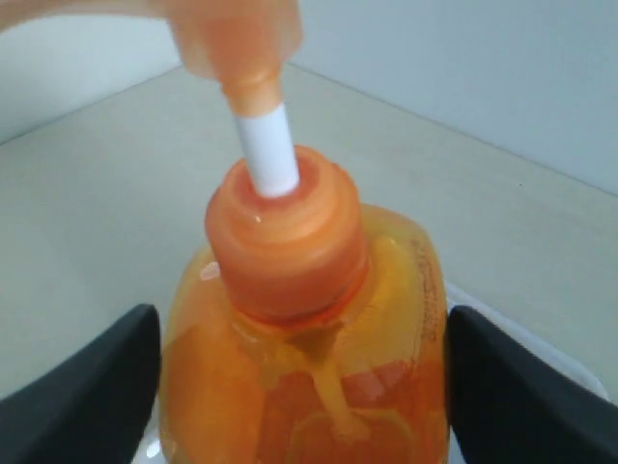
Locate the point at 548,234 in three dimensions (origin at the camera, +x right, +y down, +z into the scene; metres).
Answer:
(0.205, 0.019, 0.408)

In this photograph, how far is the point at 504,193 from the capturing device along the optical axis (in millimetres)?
451

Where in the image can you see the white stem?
(271,145)

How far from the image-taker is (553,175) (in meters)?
0.47

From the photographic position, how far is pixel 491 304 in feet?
1.18

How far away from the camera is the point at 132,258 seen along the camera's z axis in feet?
1.40

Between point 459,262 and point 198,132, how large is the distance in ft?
1.14

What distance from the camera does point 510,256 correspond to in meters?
0.39

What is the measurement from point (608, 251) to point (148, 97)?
1.870ft

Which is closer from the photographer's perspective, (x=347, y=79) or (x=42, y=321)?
(x=42, y=321)

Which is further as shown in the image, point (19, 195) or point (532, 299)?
point (19, 195)

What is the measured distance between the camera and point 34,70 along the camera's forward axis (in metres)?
0.57

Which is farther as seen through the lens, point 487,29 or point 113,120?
point 113,120

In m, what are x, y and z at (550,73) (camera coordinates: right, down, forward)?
(0.213, -0.121, 0.422)

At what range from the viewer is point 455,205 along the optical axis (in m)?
0.44

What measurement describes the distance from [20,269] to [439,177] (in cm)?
39.9

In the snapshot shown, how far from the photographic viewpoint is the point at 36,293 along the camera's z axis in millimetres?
402

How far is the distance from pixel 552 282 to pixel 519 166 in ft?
0.49

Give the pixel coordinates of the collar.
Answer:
[285,243]
